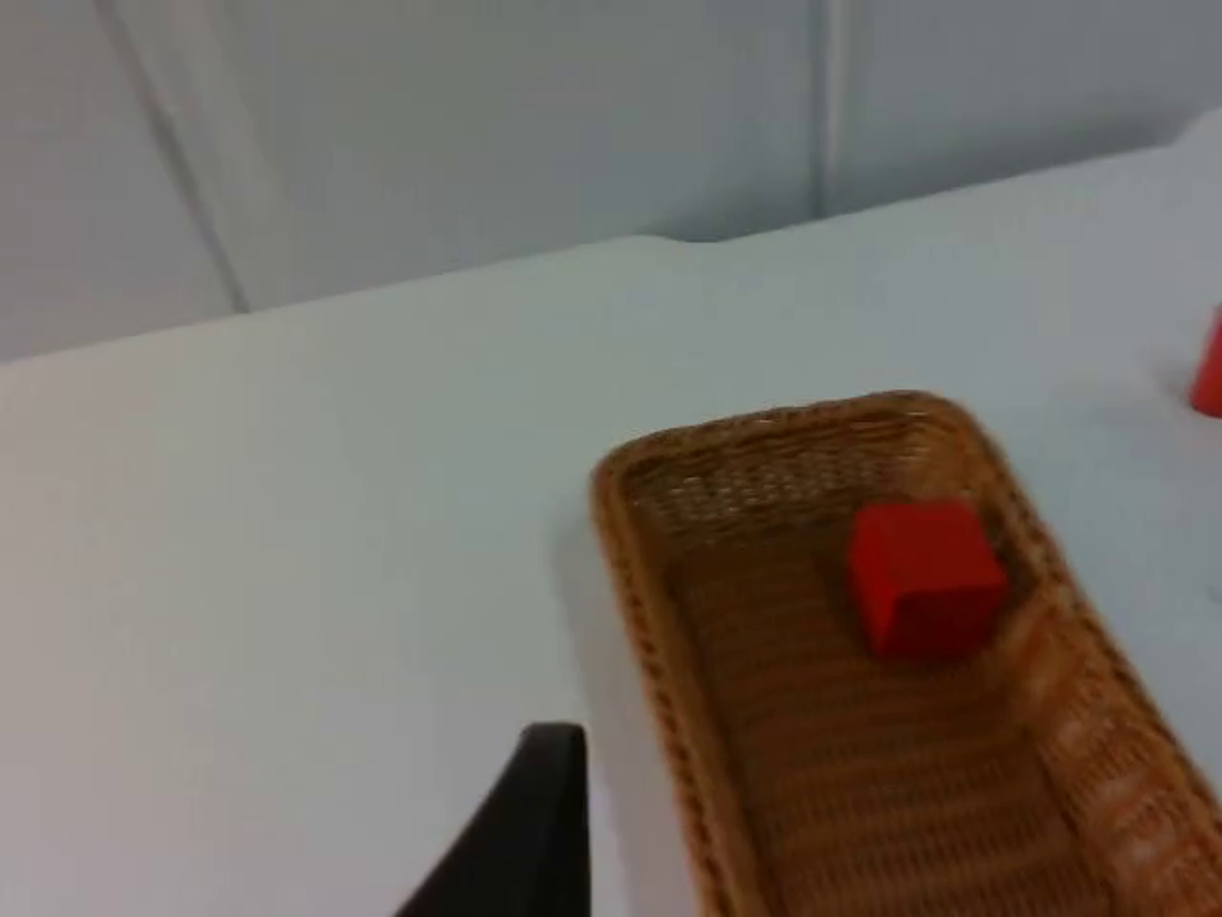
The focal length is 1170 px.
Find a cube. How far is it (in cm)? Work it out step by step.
Pixel: (923, 577)
Opposite edges: (924, 503), (933, 659)
Span in the image = √((933 − 924)² + (659 − 503)²) = 156 px
Actual span ≈ 7.0 cm
Distance = focal length × actual span ÷ span in the image = 1170 × 7.0 ÷ 156 = 52.5 cm
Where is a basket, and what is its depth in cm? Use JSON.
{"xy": [631, 556], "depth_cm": 51.8}
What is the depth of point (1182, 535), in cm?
58.7
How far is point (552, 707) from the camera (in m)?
0.540
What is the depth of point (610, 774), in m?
0.513
